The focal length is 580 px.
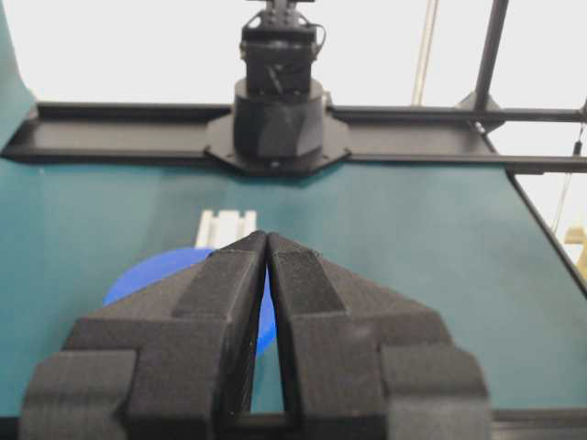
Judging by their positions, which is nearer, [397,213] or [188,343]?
[188,343]

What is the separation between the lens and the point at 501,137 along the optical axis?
1.01m

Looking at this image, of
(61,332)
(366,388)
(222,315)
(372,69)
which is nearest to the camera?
(366,388)

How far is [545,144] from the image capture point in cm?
105.8

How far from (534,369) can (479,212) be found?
251 millimetres

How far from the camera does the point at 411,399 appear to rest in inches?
2.90

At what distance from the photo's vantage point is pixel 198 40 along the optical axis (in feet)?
3.97

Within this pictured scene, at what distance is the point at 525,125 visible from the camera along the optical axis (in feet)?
3.42

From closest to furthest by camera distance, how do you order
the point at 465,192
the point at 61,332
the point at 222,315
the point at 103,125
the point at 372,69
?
the point at 222,315 → the point at 61,332 → the point at 465,192 → the point at 103,125 → the point at 372,69

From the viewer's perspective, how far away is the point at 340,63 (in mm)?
1277

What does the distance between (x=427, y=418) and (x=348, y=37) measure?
4.098 feet

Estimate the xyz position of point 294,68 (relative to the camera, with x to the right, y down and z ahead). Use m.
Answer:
(0.015, -0.185, 0.730)

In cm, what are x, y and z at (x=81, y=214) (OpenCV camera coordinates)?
(-23.2, -0.1, 67.1)

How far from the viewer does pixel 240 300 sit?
0.376ft

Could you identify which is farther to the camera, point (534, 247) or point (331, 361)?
point (534, 247)

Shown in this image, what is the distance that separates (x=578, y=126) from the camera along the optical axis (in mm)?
1026

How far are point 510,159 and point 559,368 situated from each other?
0.39m

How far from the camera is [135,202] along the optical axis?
0.70 meters

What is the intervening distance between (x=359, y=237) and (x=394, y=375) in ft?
1.87

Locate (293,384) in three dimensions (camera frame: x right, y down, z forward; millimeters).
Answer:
(2, 26, 89)

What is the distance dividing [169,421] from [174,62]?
48.19 inches

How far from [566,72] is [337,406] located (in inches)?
57.08

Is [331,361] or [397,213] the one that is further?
[397,213]
